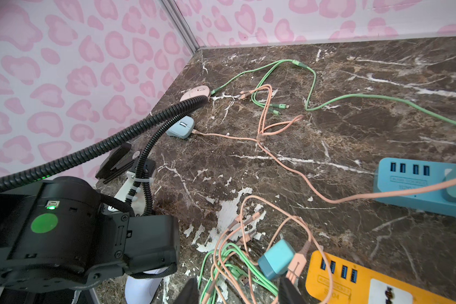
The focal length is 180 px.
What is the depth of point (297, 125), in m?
0.36
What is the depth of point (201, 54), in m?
0.68
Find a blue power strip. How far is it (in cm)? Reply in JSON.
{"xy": [400, 174], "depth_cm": 22.9}
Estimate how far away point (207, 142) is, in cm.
44.8
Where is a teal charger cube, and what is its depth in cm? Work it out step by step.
Position in the image: (274, 261)
Opposite edges: (263, 273), (292, 248)
Size in the image = √((292 - 263)² + (273 - 248)²) = 38 px
Physical size ≈ 4.8 cm
Distance = focal length × physical size / size in the image = 180 × 4.8 / 38 = 22.7 cm
